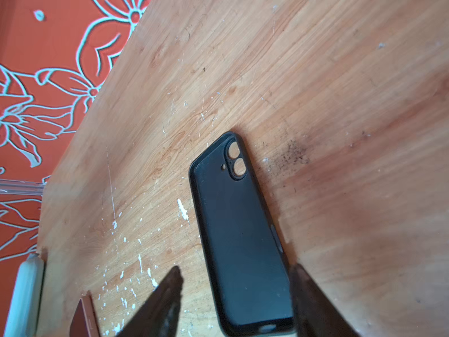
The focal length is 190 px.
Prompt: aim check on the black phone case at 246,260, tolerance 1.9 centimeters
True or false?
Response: false

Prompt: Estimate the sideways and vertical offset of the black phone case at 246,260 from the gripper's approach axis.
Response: 0.6 centimeters to the right and 4.5 centimeters down

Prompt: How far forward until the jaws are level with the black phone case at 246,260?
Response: about 4.5 centimeters

